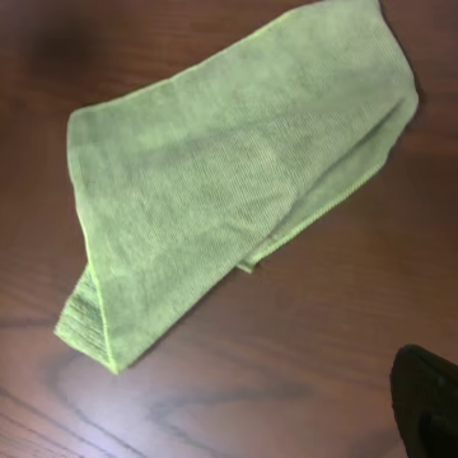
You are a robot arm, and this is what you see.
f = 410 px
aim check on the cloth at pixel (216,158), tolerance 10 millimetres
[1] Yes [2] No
[2] No
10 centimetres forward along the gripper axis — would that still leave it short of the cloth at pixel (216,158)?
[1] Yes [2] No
[1] Yes
